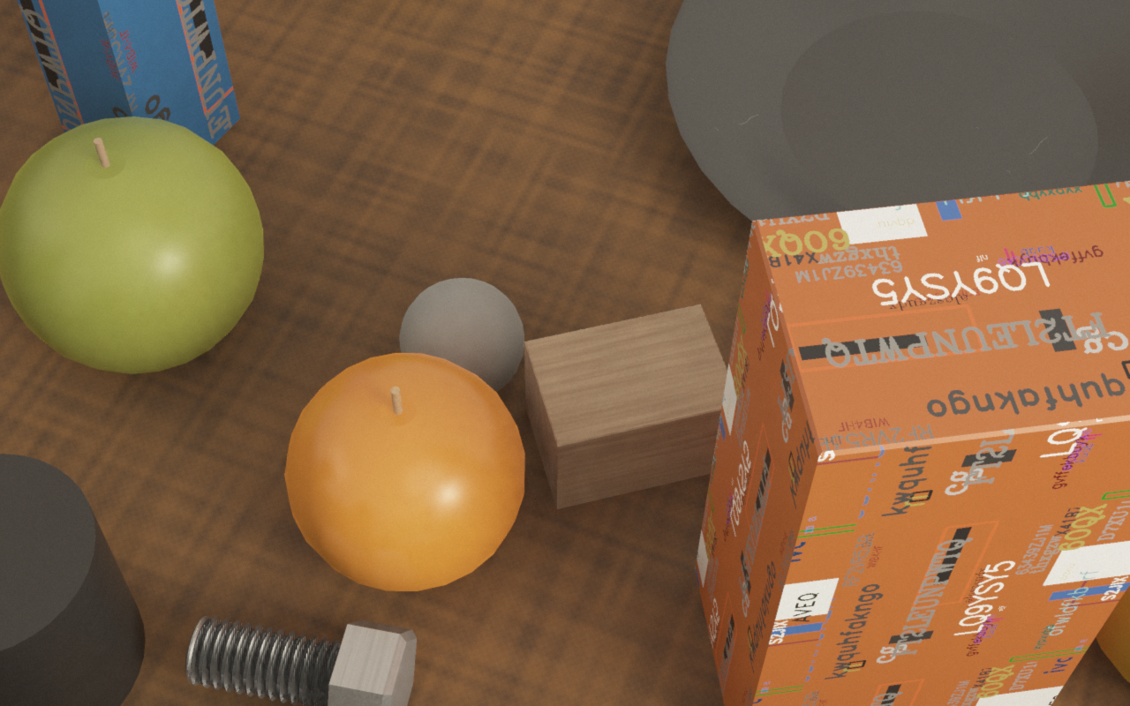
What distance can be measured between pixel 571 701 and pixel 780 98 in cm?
25.1

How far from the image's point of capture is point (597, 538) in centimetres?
48.3

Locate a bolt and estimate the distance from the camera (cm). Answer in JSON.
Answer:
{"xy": [305, 664], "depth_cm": 43.1}

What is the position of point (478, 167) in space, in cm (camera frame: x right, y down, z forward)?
(-3.2, -6.8, 57.1)

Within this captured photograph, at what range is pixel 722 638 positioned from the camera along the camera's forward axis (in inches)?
17.36

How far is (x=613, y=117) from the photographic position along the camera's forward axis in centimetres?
58.6

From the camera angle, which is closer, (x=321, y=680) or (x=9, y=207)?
(x=321, y=680)

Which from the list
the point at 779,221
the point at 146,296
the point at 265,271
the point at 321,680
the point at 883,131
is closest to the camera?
the point at 779,221

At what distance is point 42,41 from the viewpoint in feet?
1.709

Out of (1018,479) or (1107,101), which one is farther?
(1107,101)

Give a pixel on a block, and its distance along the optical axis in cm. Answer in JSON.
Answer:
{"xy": [625, 404], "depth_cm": 46.7}

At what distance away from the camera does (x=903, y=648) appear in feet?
1.284

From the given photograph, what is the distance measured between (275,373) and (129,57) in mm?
113

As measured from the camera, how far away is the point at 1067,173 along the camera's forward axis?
1.860ft

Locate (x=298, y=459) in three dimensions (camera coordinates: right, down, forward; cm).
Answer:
(-7.4, 3.0, 43.9)

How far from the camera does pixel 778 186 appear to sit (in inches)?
21.76

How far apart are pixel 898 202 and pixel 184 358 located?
0.829 ft

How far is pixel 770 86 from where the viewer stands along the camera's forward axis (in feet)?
1.930

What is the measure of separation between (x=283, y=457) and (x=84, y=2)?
0.508ft
